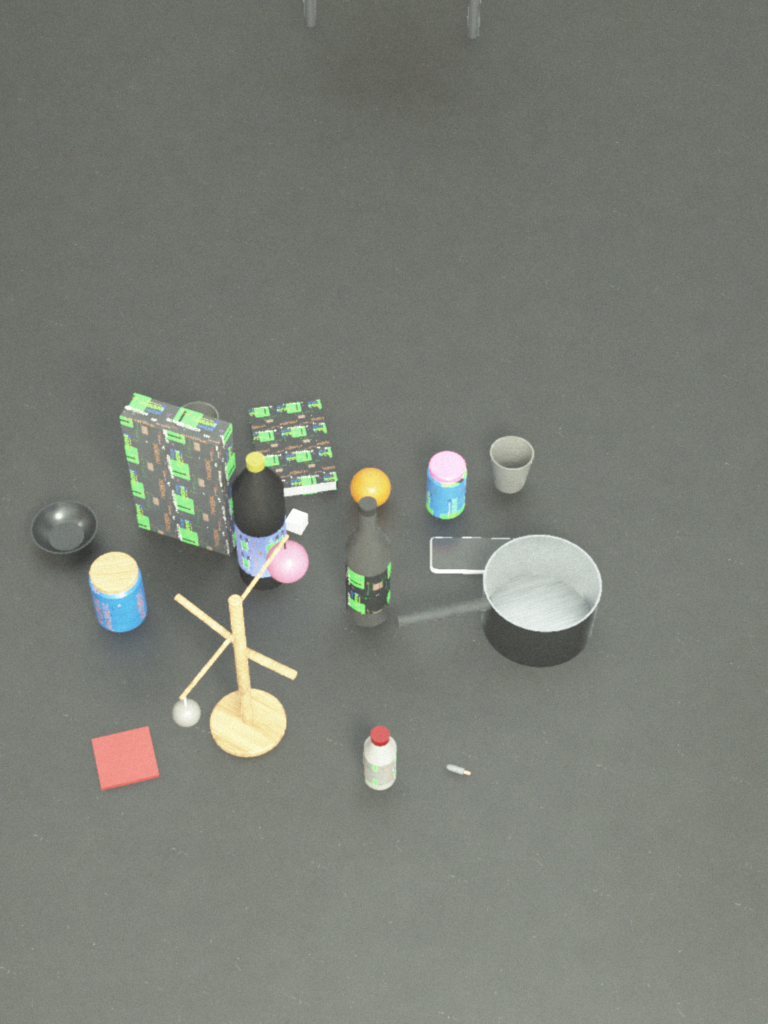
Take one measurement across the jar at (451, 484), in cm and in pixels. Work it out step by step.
Physical span ≈ 6.8 cm
Endpoints: (427, 484), (465, 485)
Apparent span = √((465 − 427)² + (485 − 484)²) = 38 px
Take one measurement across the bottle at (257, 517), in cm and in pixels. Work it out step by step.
Physical span ≈ 8.7 cm
Endpoints: (234, 520), (285, 515)
Apparent span = √((285 − 234)² + (520 − 515)²) = 51 px
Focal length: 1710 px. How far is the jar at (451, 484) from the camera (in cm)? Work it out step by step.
Distance from the camera = focal length × physical span ÷ apparent span = 1710 × 6.8 ÷ 38 = 306.0 cm
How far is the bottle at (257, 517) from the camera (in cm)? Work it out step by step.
Distance from the camera = focal length × physical span ÷ apparent span = 1710 × 8.7 ÷ 51 = 291.7 cm
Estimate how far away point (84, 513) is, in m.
3.096
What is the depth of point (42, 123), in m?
3.782
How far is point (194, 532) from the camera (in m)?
3.049
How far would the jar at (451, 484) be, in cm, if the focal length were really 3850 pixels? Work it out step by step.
Distance from the camera = focal length × physical span ÷ apparent span = 3850 × 6.8 ÷ 38 = 688.9 cm
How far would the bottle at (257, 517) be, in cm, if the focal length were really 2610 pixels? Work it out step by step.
Distance from the camera = focal length × physical span ÷ apparent span = 2610 × 8.7 ÷ 51 = 445.2 cm
